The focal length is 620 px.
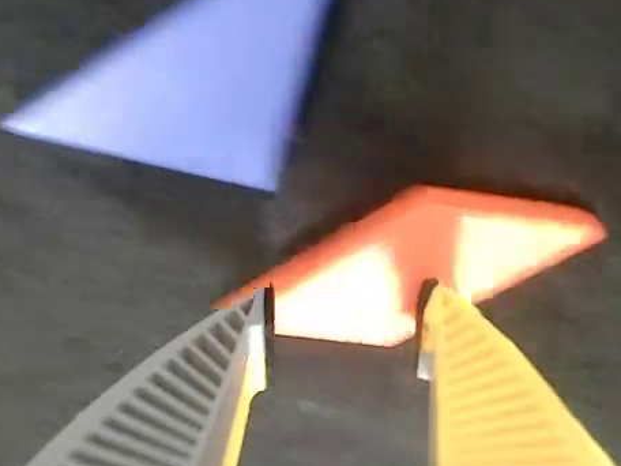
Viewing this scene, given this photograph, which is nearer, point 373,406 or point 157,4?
point 157,4

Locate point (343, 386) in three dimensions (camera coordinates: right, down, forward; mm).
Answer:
(8, 35, 144)

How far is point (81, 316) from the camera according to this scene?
13.8 cm

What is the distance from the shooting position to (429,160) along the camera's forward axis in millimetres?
118

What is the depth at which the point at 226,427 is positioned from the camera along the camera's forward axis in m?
0.10

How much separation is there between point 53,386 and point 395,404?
8.1 centimetres

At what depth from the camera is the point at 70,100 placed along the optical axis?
11.1 cm

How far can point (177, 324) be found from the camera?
13.8 centimetres

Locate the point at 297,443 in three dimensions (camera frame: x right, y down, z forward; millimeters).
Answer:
(-3, 51, 152)

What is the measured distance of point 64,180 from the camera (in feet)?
0.41

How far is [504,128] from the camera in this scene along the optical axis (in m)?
0.11

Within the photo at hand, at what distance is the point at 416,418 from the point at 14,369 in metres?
0.10

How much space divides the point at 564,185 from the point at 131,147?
8.2 centimetres

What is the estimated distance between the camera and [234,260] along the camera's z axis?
0.13m

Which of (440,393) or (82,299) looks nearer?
(440,393)

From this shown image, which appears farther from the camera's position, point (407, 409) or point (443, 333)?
point (407, 409)

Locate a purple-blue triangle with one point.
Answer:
(203, 79)

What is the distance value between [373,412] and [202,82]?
86mm
